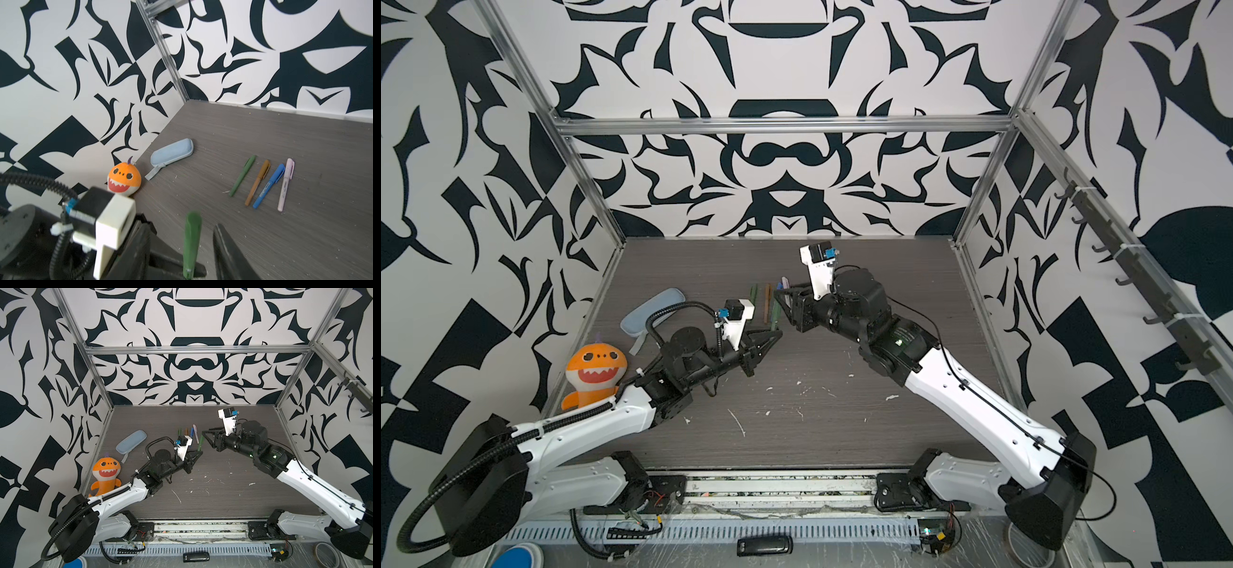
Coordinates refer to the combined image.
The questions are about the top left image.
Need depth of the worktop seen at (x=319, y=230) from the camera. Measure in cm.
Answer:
32.4 cm
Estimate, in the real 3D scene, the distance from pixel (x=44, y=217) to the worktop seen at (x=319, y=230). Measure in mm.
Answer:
467 mm
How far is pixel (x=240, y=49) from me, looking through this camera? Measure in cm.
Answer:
53.6 cm
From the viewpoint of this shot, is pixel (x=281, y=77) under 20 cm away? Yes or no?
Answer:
no
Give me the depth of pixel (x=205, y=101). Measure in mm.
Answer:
787 mm
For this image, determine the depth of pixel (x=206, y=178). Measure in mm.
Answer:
514 mm
